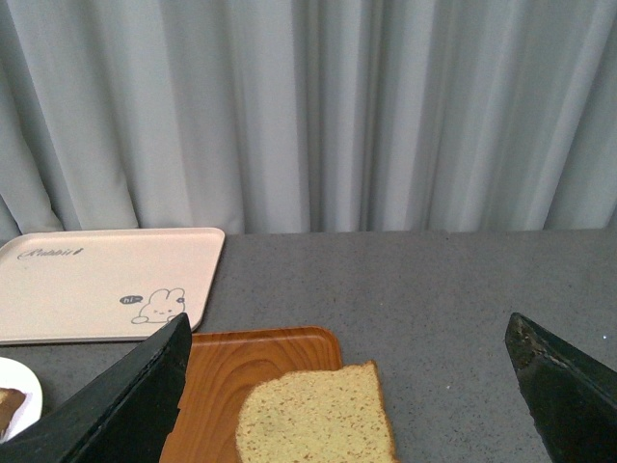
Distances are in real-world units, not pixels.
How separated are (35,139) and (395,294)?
0.627 metres

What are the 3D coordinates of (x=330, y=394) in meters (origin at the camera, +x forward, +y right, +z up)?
(0.382, 0.021, -0.158)

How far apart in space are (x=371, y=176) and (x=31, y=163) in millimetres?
581

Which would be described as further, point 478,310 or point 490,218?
point 490,218

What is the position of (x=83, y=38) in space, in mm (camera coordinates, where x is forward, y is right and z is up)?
(539, -320, 281)

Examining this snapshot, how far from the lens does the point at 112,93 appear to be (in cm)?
59.5

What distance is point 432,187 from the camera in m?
0.725

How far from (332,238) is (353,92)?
25.6 centimetres

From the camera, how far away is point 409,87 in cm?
60.5

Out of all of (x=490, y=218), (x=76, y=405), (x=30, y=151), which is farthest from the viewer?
(x=490, y=218)

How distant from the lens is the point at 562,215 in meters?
0.740

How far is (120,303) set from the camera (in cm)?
54.7

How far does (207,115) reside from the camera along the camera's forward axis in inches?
23.88

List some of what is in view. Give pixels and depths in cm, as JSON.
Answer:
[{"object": "slice", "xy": [317, 422], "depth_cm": 35.8}]

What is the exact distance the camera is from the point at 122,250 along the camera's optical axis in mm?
671

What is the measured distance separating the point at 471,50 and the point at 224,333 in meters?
0.561

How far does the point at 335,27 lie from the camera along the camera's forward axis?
568 millimetres

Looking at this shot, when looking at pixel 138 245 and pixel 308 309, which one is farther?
pixel 138 245
